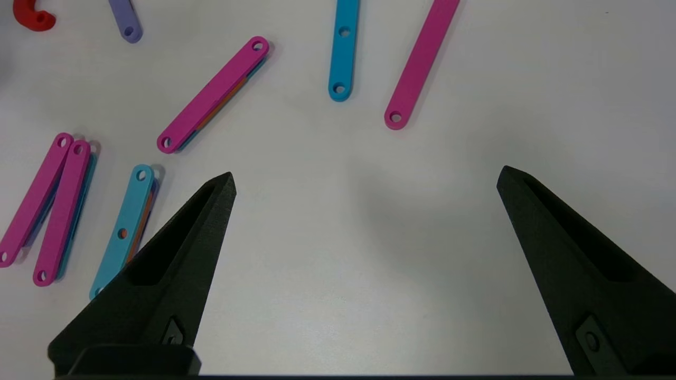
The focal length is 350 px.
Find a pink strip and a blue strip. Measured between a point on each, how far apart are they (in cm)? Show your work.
Pink strip: at (55, 241), depth ≈ 29.1 cm
Blue strip: at (341, 74), depth ≈ 27.3 cm
Difference in the image plane ≈ 27.9 cm
Depth difference = 29.1 - 27.3 = 1.8 cm
Straight-line distance = √(difference in the image plane² + depth difference²) = √(27.9² + 1.8²) = 28.0 cm
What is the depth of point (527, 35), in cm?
25.8
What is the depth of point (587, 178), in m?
0.233
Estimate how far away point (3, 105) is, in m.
0.347
